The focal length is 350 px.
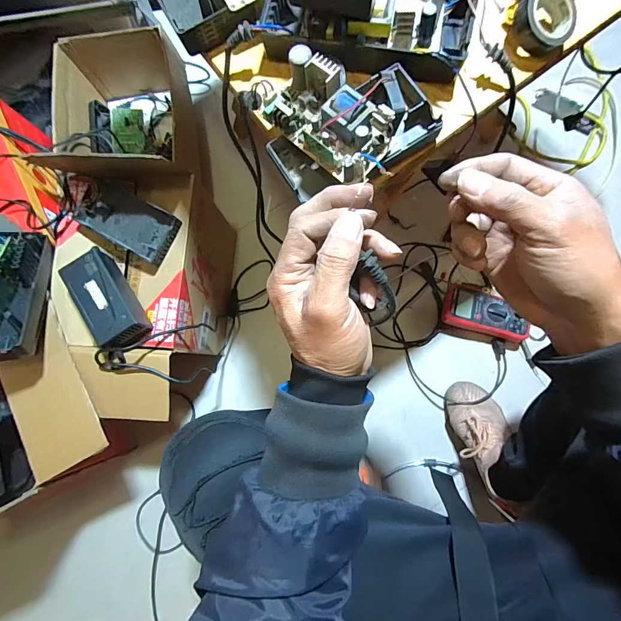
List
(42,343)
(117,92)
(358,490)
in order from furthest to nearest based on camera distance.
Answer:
(117,92) > (42,343) > (358,490)

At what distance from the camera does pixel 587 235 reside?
0.209 meters

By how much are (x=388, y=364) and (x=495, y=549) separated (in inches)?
19.48

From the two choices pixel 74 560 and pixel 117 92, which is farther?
pixel 117 92

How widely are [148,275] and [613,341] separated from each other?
632mm

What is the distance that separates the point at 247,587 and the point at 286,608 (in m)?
0.029

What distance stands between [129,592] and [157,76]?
1.269 m

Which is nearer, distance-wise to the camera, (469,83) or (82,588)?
(469,83)

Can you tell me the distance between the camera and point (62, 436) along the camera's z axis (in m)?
0.562

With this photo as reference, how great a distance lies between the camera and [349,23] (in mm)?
296

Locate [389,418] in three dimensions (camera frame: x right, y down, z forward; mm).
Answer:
(182, 249, 804)

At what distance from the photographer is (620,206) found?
83.4cm

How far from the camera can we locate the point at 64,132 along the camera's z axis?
775 millimetres

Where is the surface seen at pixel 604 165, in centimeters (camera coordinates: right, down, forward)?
(71.0, -35.0, 84.3)

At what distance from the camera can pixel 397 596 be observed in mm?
317

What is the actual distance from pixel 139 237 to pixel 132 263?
54 millimetres

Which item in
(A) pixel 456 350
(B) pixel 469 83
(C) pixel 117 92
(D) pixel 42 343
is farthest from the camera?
(C) pixel 117 92

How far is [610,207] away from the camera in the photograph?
84.3 cm

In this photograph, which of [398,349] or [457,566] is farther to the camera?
[398,349]

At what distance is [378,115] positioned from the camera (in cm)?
26.2

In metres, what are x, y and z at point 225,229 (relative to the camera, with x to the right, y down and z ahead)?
(-0.192, -0.182, 0.784)

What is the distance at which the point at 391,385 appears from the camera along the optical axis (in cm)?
81.4

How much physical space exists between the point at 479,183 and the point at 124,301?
20.80 inches
